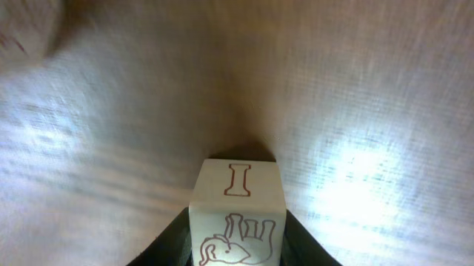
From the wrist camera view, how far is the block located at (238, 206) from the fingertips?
2.1 cm from the fingertips.
